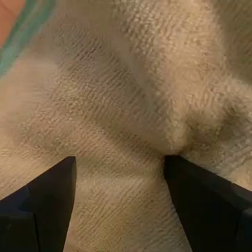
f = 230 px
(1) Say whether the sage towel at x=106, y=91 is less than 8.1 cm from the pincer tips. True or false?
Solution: True.
